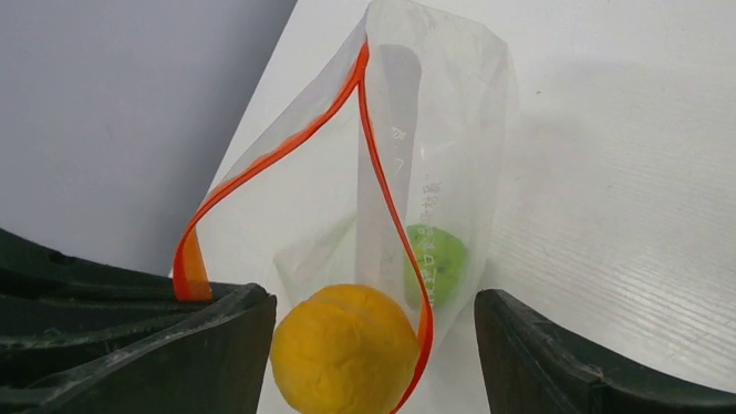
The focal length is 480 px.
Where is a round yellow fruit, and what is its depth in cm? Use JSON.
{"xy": [346, 347], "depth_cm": 17.9}
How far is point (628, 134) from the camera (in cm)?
35.3
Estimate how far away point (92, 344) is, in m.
0.160
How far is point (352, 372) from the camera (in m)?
0.178
